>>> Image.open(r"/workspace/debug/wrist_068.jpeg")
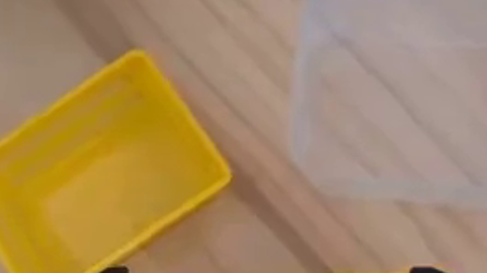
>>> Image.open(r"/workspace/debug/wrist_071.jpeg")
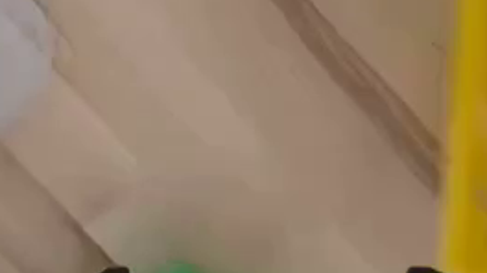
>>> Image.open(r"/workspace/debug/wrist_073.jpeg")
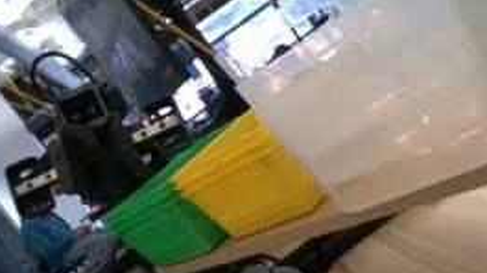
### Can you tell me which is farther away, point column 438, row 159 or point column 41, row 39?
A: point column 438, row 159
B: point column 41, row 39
B

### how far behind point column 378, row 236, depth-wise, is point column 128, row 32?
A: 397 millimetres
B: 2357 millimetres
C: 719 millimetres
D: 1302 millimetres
A

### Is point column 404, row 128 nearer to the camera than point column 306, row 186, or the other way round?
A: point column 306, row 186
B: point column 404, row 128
B

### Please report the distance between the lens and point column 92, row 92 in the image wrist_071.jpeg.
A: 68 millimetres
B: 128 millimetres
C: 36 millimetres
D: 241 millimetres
D

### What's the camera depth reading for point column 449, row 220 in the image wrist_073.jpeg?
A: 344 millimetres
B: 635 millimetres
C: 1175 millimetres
B

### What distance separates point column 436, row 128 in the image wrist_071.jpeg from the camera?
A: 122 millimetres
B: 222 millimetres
B

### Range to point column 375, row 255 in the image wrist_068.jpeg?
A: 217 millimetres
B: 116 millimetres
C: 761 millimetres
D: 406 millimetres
D

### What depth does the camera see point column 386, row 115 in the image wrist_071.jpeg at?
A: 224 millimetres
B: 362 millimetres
A

